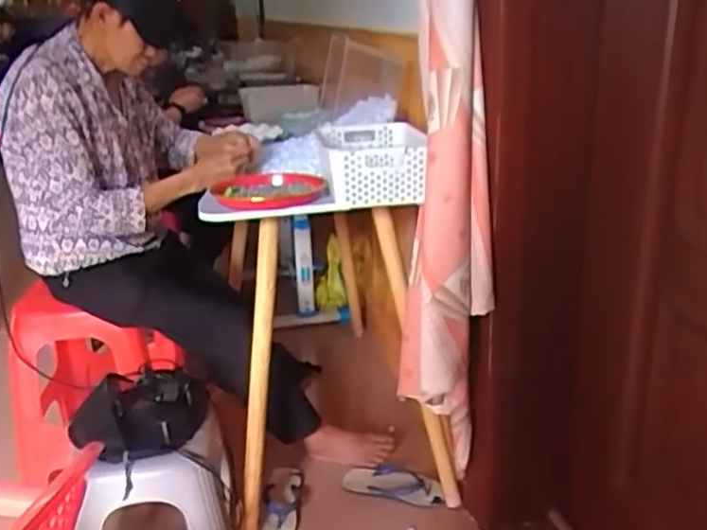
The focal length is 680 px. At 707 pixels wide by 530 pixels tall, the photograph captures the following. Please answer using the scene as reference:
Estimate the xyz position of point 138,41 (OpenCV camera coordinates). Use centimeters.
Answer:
(-42.0, -43.8, 135.0)

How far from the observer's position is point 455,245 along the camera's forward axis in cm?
119.9

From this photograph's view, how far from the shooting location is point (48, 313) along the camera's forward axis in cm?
146.6

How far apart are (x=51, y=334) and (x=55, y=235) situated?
8.37 inches

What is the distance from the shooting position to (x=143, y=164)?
1.556 meters

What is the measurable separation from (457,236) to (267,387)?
532 millimetres

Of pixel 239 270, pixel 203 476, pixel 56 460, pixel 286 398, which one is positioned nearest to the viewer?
pixel 203 476

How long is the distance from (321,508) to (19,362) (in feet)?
2.426

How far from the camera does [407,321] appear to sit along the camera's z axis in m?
1.367

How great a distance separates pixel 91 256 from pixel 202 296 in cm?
24.1

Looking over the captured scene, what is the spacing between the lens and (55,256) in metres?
1.427

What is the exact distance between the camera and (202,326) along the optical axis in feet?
4.835

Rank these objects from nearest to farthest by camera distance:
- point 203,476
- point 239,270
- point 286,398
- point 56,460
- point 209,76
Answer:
point 203,476, point 56,460, point 286,398, point 239,270, point 209,76

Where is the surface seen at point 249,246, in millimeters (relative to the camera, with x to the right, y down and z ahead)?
(-329, -59, 2178)

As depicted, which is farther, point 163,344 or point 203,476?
point 163,344

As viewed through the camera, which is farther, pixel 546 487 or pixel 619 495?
pixel 546 487

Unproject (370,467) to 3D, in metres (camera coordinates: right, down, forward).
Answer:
(0.042, 0.499, 1.691)

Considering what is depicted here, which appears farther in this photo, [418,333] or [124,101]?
[124,101]

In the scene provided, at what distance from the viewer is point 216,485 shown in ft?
4.226

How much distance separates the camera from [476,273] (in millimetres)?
1220

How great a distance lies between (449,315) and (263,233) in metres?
0.402

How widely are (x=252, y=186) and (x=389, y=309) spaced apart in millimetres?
1046

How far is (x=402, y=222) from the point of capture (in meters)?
1.356
